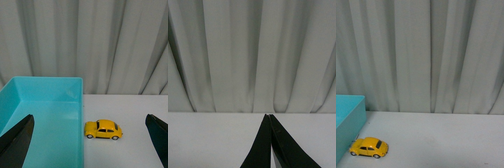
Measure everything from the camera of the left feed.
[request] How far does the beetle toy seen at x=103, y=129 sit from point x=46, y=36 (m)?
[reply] 0.328 meters
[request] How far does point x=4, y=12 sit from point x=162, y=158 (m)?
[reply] 0.480 meters
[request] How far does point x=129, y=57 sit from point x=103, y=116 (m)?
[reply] 0.219 meters
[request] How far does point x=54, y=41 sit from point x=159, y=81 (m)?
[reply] 0.421 meters
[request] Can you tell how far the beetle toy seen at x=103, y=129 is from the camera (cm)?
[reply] 38.2 centimeters
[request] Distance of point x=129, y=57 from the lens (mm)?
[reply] 485 millimeters
